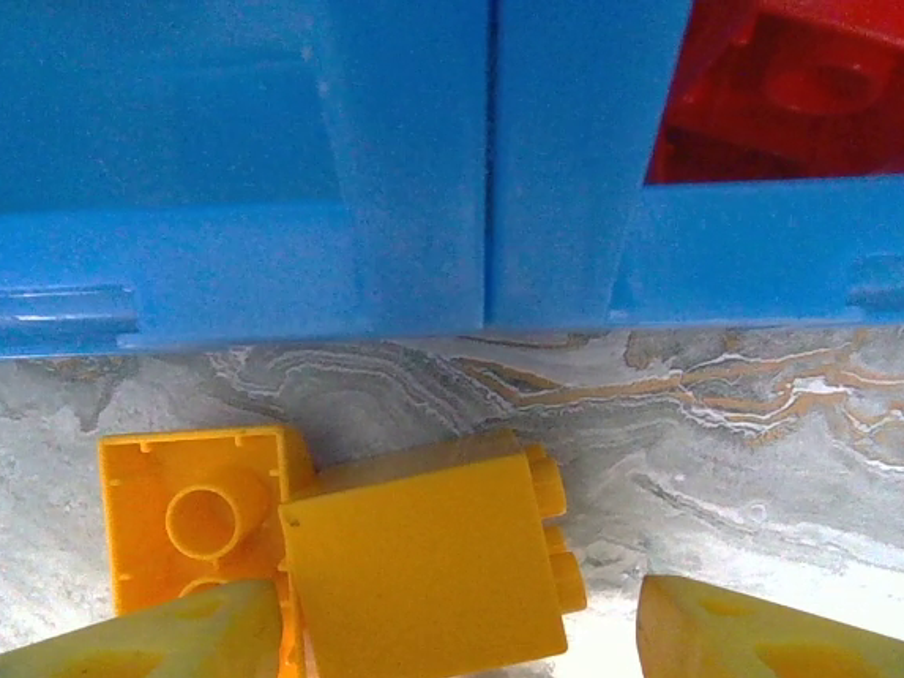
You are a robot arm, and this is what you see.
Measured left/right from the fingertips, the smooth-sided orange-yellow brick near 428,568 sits 0.004 meters to the left.
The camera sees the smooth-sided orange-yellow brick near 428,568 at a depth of 0.093 meters.
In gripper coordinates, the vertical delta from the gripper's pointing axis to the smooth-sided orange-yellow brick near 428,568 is 0.006 meters up.
